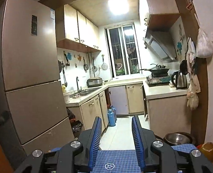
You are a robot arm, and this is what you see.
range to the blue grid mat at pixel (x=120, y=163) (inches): 19
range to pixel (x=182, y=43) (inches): 55
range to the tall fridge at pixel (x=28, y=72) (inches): 31
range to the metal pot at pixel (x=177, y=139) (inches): 49
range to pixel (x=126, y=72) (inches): 134
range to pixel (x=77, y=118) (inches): 64
